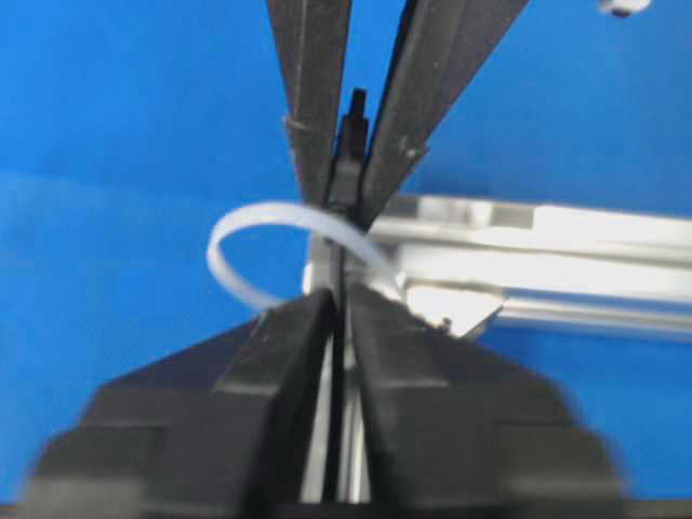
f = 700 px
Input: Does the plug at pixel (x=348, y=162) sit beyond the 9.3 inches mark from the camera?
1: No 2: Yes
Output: 1: No
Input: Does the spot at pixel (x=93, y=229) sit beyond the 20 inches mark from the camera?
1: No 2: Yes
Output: 1: No
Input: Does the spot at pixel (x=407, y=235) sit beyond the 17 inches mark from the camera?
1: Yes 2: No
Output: 2: No
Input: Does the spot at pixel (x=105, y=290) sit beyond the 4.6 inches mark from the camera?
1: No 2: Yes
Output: 2: Yes
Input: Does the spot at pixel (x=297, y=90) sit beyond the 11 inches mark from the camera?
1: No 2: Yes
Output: 1: No
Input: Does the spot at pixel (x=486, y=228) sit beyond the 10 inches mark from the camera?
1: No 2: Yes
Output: 1: No
